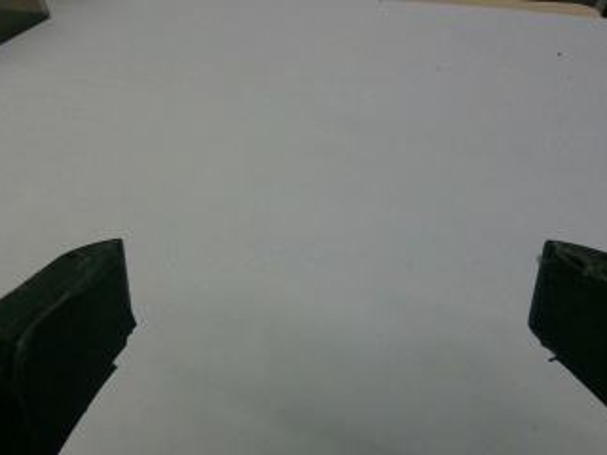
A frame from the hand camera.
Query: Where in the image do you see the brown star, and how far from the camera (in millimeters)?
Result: No brown star in view, so I can't say.
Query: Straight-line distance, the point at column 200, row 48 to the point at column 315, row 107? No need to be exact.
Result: About 133 mm.
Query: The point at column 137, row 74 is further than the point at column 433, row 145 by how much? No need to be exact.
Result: Roughly 72 mm.
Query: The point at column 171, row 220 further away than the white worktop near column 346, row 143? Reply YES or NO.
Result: NO
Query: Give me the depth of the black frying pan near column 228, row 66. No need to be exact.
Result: The camera can't see the black frying pan from here.
